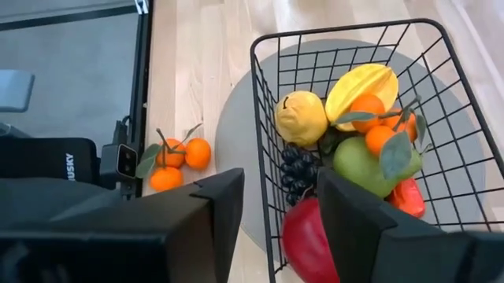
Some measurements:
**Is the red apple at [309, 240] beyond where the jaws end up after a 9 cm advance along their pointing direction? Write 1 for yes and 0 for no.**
0

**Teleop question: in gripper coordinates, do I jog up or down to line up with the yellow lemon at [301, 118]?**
Move the gripper down.

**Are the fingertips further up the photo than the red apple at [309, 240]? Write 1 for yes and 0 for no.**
1.

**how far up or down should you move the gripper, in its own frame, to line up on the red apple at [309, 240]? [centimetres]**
The up/down offset of the red apple at [309, 240] from the tool axis, in the gripper frame, is 9.6 cm down.

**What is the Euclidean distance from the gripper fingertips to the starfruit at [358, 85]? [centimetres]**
25.2 cm from the fingertips.

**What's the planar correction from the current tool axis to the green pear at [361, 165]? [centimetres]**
Move the gripper 11.2 cm right and 7.1 cm down.

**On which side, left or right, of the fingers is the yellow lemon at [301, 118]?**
For the yellow lemon at [301, 118], it's right.

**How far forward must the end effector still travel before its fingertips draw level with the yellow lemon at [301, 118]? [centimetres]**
The yellow lemon at [301, 118]: 20.1 cm.

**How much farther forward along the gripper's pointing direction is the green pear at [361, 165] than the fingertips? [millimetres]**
About 158 mm, forward only.

